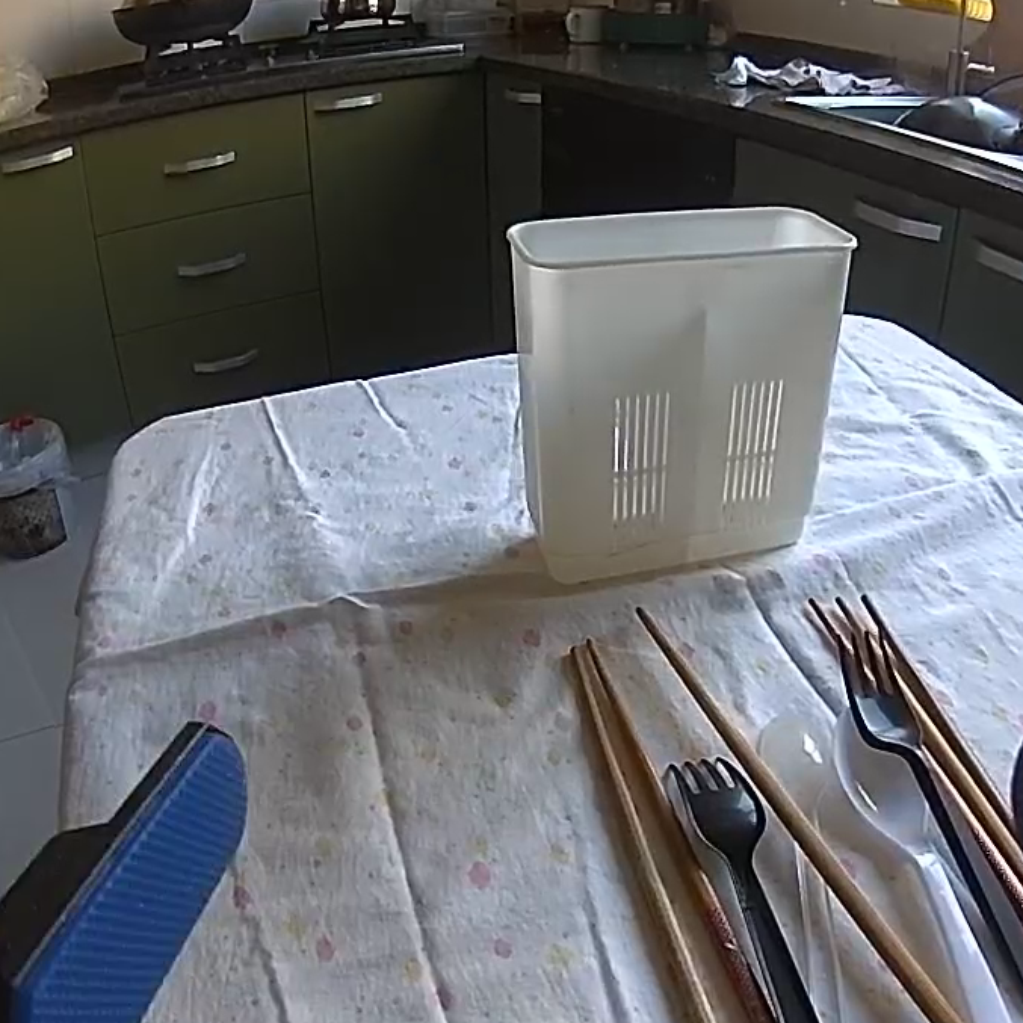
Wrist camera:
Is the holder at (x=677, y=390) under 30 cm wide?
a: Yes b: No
a
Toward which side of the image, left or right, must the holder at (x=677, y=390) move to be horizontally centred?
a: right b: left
b
